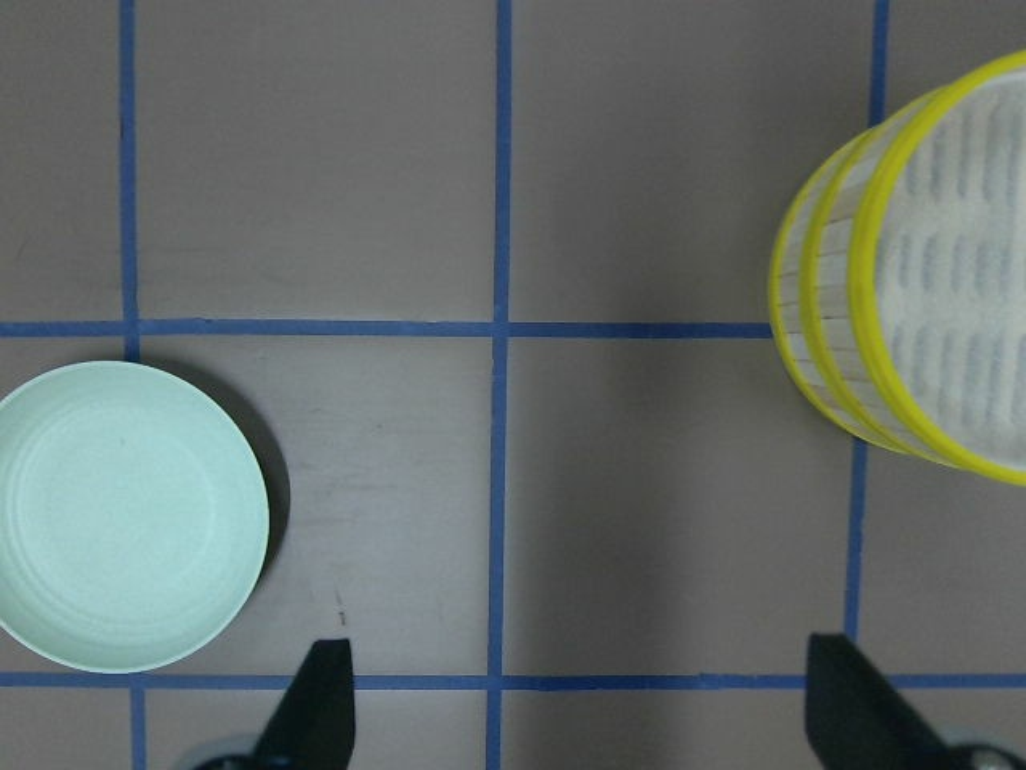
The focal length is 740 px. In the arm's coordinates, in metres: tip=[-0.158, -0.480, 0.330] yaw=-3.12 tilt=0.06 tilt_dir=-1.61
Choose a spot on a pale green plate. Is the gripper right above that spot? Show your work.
Pale green plate: at (133, 498)
Where the gripper would land: (535, 448)
Error right in the image ≈ -0.266 m
Error up in the image ≈ -0.028 m
Image right, in the arm's axes = (cos(yaw), sin(yaw)) = (cos(-3.12), sin(-3.12)) = (-1.000, -0.022)
Image up, in the arm's axes = (-sin(yaw), cos(yaw)) = (0.022, -1.000)
Move = error right · image right + error up · image up = -0.266 · (-1.000, -0.022) + (-0.028) · (0.022, -1.000) = (0.265, 0.034) m
New position = tip + move = (-0.158, -0.480) + (0.265, 0.034) = (0.107, -0.446) m
Length of the move = √(0.265² + 0.034²) = 0.267 m
Lined up (within 0.02 m)? 0.267 ≥ 0.02, so no
